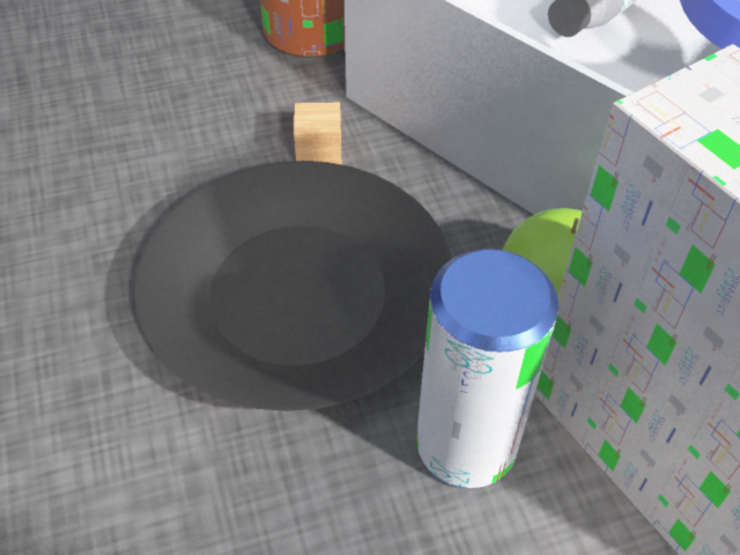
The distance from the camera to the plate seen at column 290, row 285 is 52.7cm.
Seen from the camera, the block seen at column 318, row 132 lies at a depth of 57.3cm.
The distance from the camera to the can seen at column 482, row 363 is 35.6cm.
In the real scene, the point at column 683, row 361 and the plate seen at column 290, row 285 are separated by 24.6cm, point to point.
